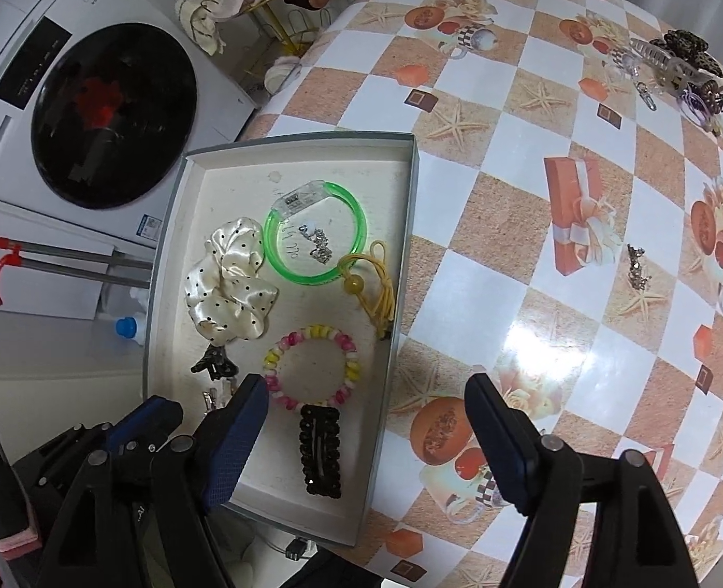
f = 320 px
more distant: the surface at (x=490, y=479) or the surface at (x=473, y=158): the surface at (x=473, y=158)
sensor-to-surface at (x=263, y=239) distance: 226mm
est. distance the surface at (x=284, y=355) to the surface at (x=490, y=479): 178mm
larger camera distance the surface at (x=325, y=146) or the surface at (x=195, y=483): the surface at (x=325, y=146)
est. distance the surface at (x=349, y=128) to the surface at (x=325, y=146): 38mm
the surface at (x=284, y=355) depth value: 229mm
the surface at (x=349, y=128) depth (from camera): 243mm
